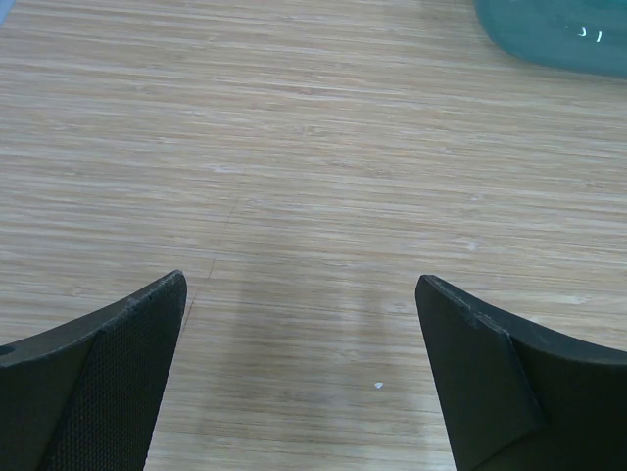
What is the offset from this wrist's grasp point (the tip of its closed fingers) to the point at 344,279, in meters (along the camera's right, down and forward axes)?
(0.020, 0.005, 0.064)

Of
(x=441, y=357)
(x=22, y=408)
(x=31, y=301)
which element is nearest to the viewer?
(x=22, y=408)

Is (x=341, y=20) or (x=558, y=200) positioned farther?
(x=341, y=20)

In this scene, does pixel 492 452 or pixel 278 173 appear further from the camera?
pixel 278 173

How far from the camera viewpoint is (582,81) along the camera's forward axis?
0.284 metres

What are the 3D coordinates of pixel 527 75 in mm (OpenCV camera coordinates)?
(160, -122, 286)

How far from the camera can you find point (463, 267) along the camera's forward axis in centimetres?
21.9

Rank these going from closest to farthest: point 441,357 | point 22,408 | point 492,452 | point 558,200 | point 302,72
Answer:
1. point 22,408
2. point 492,452
3. point 441,357
4. point 558,200
5. point 302,72

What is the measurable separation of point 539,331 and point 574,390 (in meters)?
0.027

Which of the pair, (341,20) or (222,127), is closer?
(222,127)

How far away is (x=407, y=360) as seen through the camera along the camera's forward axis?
0.642 feet

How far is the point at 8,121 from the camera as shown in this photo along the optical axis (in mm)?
251

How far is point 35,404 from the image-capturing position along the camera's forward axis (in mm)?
66

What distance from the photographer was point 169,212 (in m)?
0.227

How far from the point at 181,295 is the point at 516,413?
0.114m

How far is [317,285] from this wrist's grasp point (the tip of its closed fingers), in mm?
62

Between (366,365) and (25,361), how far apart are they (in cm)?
15.5

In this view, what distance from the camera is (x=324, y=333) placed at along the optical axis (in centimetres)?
20.0

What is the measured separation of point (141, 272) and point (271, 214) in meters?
0.079

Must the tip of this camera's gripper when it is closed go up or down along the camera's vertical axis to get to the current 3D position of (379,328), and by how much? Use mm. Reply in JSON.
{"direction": "down", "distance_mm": 29}

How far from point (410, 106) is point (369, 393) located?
7.50 inches

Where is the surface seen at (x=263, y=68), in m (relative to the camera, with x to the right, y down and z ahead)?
(-0.037, -0.123, 0.279)

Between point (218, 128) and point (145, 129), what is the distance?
0.048 metres

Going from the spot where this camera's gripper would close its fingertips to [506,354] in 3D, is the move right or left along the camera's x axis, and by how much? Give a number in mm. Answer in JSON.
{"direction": "right", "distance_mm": 47}

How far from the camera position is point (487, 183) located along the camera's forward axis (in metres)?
0.243

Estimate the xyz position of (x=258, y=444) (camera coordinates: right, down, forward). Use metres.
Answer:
(-0.026, 0.096, 0.178)

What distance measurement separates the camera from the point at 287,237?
22.2 cm
